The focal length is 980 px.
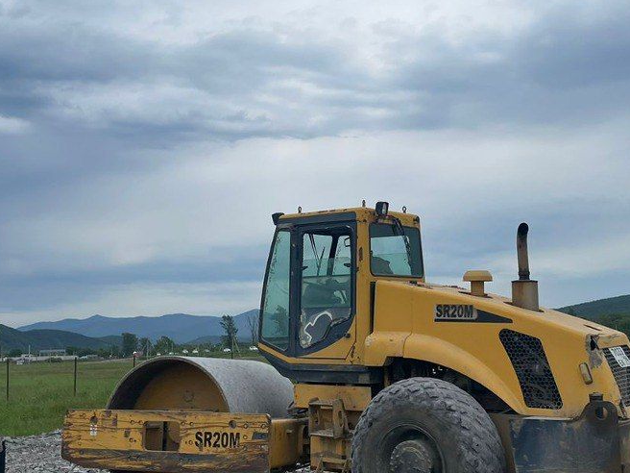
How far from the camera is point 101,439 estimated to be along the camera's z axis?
9.95 m

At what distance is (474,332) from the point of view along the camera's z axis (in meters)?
8.62

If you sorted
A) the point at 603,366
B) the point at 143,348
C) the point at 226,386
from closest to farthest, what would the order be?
1. the point at 603,366
2. the point at 226,386
3. the point at 143,348

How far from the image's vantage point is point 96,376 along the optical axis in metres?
44.3

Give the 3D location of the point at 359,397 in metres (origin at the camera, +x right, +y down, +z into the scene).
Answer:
(0.42, 1.51, 9.20)

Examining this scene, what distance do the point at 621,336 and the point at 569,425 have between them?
148 cm

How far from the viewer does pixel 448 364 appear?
28.2 ft

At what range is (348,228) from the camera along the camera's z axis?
9399 mm

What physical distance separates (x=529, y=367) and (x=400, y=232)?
209 centimetres

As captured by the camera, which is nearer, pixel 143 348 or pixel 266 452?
pixel 266 452

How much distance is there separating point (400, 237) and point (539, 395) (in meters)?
2.25

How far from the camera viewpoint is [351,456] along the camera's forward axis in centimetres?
853

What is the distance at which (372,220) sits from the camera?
9.40m

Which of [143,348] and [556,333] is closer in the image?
[556,333]

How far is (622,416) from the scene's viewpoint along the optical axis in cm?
807

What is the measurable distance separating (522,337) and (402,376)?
52.3 inches

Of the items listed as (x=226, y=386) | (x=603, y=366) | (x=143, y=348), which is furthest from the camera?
(x=143, y=348)

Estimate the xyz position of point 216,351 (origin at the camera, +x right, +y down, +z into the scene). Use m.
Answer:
(-4.08, 4.77, 40.74)

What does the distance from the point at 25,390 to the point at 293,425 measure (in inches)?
925

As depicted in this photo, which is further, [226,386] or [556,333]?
[226,386]

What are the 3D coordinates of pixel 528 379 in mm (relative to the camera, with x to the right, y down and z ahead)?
(1826, 1220, 8380)

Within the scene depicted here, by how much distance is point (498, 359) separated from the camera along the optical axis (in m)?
8.49

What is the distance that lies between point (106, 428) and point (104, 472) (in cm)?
254
